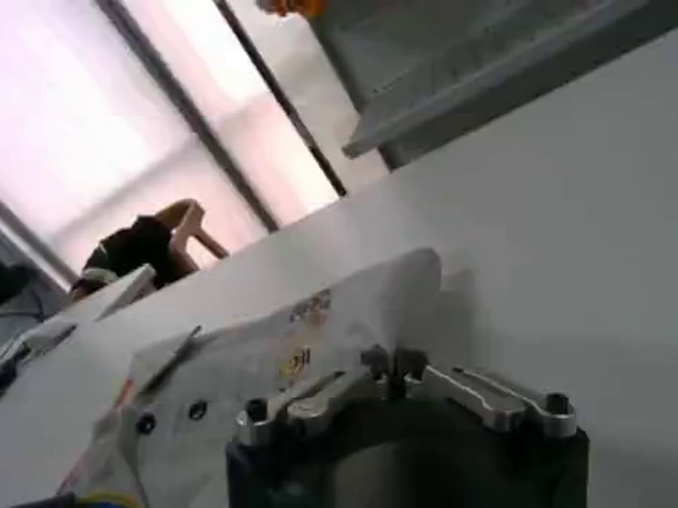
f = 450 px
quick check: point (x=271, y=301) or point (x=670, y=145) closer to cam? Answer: Point (x=670, y=145).
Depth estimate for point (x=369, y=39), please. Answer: Approx. 130.1 cm.
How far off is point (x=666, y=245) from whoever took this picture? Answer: Approx. 20.4 cm.
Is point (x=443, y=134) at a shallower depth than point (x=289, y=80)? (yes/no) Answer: Yes.
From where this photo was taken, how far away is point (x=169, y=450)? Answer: Approx. 30.1 cm.
